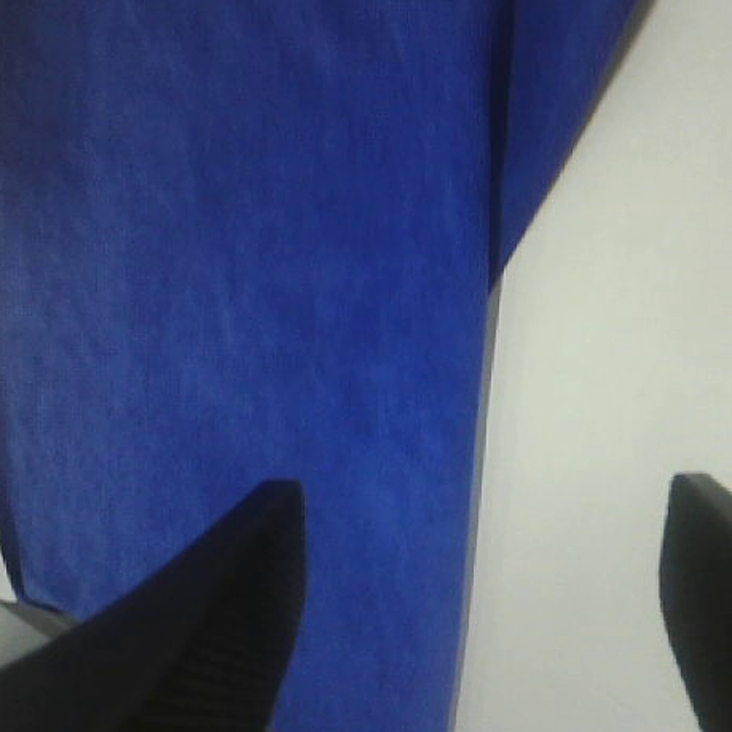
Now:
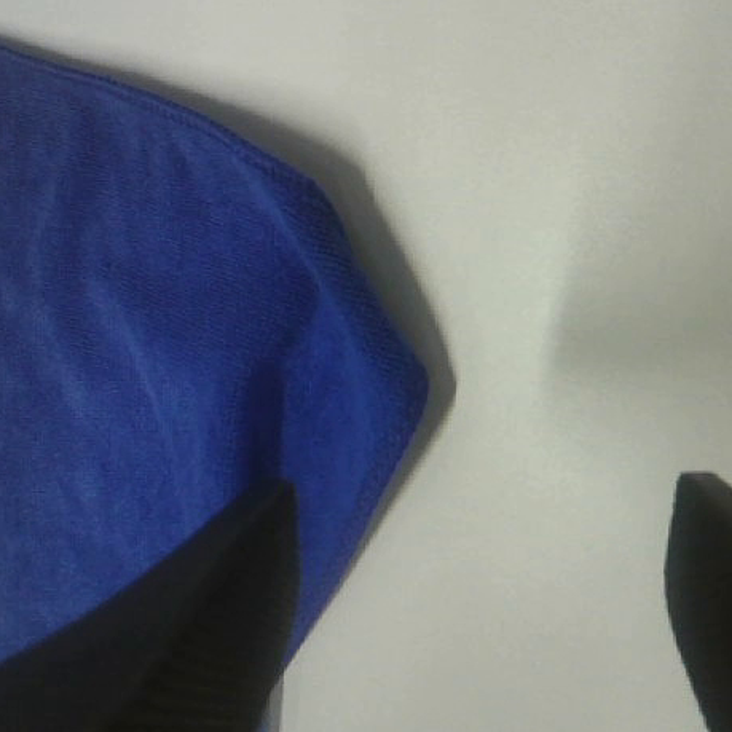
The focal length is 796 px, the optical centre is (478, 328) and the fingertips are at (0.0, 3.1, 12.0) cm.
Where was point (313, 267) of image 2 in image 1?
out of view
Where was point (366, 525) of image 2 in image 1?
[594, 91]
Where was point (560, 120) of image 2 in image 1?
out of view
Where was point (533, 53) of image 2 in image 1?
out of view
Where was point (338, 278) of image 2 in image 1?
out of view
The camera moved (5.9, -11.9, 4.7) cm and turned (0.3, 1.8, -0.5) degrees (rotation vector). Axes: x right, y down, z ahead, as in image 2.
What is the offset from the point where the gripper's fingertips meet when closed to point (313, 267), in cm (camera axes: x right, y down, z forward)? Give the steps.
In image 1: out of view, so can't triangulate
Depth by eye ≈ 18.9 cm
Right of the camera = (x − centre x) × depth ÷ focal length = (313 − 478) × 18.9 ÷ 796 = -3.9 cm
Down from the camera = (y − centre y) × depth ÷ focal length = (267 − 328) × 18.9 ÷ 796 = -1.4 cm
From the fingertips = (right, down, depth) − fingertips = (-3.9, -1.4, 18.9) − (0.0, 3.1, 12.0) = (-3.9, -4.5, 6.9) cm
Would closing now pinch that exact spot? no
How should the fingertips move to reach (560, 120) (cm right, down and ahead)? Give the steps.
In image 1: out of view, so can't triangulate
Depth by eye ≈ 17.3 cm
Right of the camera = (x − centre x) × depth ÷ focal length = (560 − 478) × 17.3 ÷ 796 = 1.8 cm
Down from the camera = (y − centre y) × depth ÷ focal length = (120 − 328) × 17.3 ÷ 796 = -4.5 cm
From the fingertips = (right, down, depth) − fingertips = (1.8, -4.5, 17.3) − (0.0, 3.1, 12.0) = (1.8, -7.6, 5.3) cm
Would closing now pinch that exact spot? no
